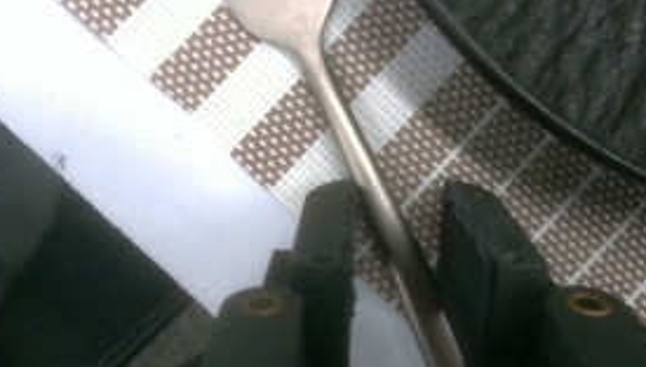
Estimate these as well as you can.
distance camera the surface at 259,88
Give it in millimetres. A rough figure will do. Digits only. 110
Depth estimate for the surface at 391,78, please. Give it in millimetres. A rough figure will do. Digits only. 109
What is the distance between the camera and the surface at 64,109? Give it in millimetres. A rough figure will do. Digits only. 111
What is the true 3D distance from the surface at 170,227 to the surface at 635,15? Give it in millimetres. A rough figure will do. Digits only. 103
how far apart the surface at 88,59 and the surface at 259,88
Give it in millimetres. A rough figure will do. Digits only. 36
